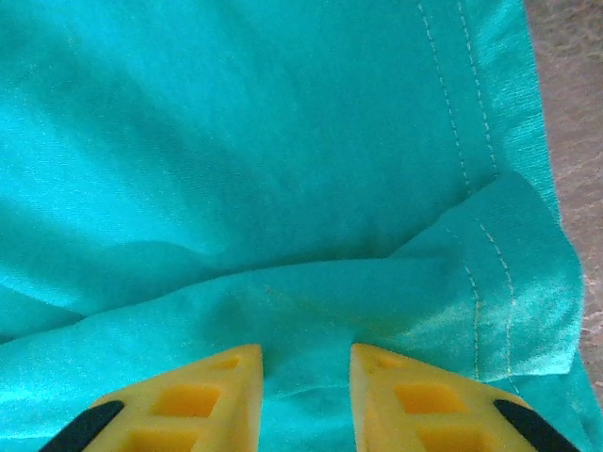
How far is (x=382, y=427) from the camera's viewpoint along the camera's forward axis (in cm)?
6.0

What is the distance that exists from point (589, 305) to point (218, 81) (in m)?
0.110

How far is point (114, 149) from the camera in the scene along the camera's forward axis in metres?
0.092

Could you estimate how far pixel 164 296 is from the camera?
103 millimetres

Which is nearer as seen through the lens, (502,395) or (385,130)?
(502,395)

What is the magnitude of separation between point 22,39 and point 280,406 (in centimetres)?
11.7

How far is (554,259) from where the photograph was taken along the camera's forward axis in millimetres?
79

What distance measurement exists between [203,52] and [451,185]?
68 millimetres

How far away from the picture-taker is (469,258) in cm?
8.2

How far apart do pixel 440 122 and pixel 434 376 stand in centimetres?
5.5

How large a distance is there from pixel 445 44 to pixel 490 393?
0.233 ft

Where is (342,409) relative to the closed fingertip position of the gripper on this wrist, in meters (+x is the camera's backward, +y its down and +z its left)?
(-0.013, 0.019, -0.010)

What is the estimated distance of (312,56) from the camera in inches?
3.34

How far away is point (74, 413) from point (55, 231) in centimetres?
5.6

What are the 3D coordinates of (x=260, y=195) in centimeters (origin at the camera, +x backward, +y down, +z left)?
(-9.7, -0.7, 1.2)

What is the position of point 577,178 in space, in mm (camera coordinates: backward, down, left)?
(-85, -10, -63)

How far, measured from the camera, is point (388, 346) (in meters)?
0.088

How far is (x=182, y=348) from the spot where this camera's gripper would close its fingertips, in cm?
3.4

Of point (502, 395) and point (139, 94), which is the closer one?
point (502, 395)

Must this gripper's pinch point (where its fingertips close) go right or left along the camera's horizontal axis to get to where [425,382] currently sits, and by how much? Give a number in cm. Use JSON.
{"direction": "right", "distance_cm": 2.3}

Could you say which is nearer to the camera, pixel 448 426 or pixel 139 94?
pixel 448 426

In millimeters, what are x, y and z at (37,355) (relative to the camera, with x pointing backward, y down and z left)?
(-106, 38, 78)

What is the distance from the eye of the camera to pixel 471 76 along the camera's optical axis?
8.1cm

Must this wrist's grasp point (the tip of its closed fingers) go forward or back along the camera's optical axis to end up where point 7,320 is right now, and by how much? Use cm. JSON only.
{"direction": "forward", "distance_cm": 1.9}

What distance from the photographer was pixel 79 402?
108 millimetres
